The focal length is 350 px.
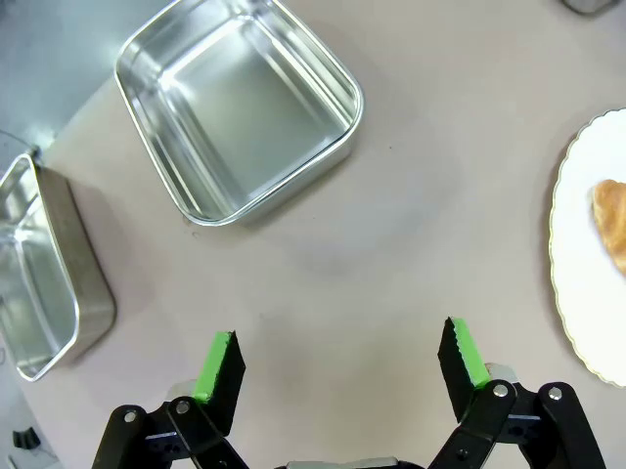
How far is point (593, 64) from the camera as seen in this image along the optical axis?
211 millimetres

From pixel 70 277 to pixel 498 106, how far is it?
341 mm

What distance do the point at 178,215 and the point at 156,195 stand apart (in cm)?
2.9

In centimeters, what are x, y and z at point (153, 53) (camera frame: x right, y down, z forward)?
(-13.2, -15.4, 24.3)

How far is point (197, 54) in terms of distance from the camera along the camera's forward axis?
0.881 feet

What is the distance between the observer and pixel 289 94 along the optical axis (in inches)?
10.01

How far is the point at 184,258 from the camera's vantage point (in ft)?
0.85

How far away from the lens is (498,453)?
0.20 metres

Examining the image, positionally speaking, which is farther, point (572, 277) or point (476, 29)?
point (476, 29)

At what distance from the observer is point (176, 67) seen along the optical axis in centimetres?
26.7

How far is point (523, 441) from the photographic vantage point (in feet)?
0.28

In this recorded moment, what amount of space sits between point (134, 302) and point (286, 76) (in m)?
0.22

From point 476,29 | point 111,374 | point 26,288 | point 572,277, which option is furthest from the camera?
point 26,288

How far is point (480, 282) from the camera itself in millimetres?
220

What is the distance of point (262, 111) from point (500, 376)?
23.6 cm

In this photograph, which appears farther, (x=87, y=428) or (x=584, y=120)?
(x=87, y=428)

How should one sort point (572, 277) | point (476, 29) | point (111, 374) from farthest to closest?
point (111, 374), point (476, 29), point (572, 277)

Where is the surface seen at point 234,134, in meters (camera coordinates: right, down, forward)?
(-0.060, -0.081, 0.259)

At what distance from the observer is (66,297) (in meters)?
0.28

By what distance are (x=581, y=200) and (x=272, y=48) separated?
0.26 m

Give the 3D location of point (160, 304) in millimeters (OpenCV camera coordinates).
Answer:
(-120, 51, 259)

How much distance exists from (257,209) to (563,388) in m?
0.18

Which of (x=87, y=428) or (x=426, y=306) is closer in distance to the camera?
(x=426, y=306)
